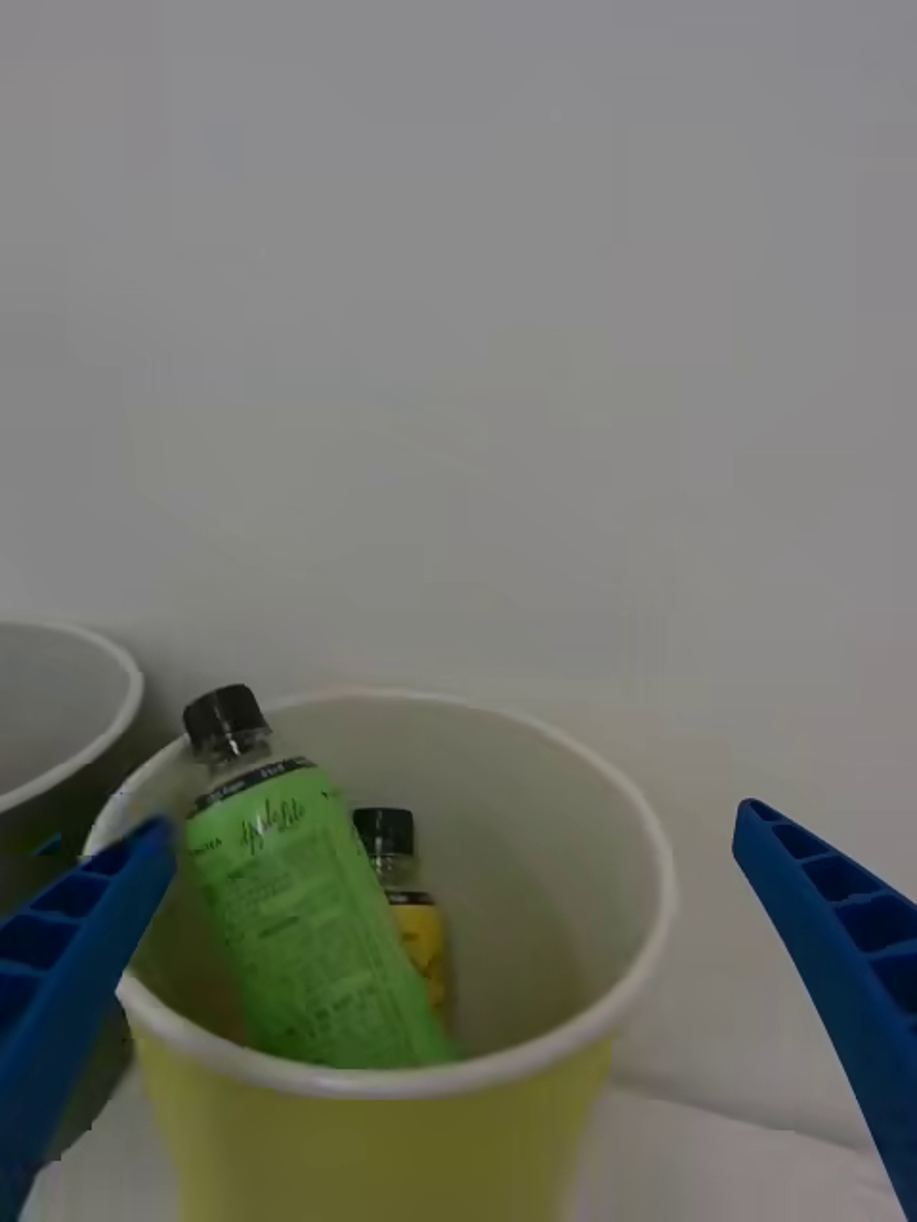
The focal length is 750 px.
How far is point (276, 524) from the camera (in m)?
0.357
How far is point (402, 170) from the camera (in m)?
0.301
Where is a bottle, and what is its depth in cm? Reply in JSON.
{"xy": [310, 944], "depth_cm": 25.7}
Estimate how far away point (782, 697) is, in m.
0.324
